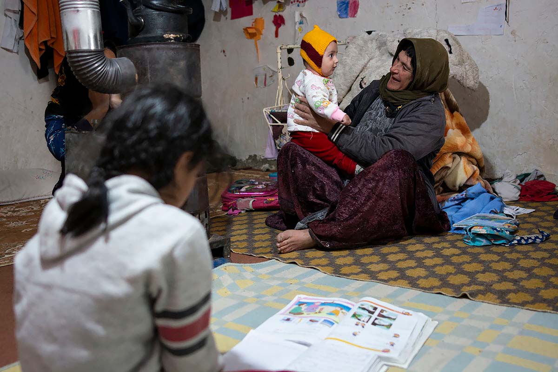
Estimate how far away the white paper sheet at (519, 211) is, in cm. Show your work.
Edge pixels: (503, 207), (533, 212)
Physical size ≈ 17.2 cm
Size in pixels = √((533 − 503)² + (212 − 207)²) = 30 px
Focal length ≈ 510 px
Distance = focal length × physical size / size in pixels = 510 × 17.2 / 30 = 292.4 cm
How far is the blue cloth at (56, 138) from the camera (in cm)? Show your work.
Edge pixels: (57, 115), (57, 160)
Physical size ≈ 22.9 cm
Size in pixels = 160 − 115 = 45 px
Distance = focal length × physical size / size in pixels = 510 × 22.9 / 45 = 259.5 cm
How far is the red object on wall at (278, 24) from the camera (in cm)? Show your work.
Edge pixels: (274, 14), (278, 37)
Physical size ≈ 20.8 cm
Size in pixels = √((278 − 274)² + (37 − 14)²) = 23 px
Distance = focal length × physical size / size in pixels = 510 × 20.8 / 23 = 461.2 cm
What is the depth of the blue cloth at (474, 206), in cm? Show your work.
Edge pixels: (450, 231), (504, 202)
Physical size ≈ 35.0 cm
Size in pixels = √((504 − 450)² + (231 − 202)²) = 61 px
Distance = focal length × physical size / size in pixels = 510 × 35.0 / 61 = 292.6 cm
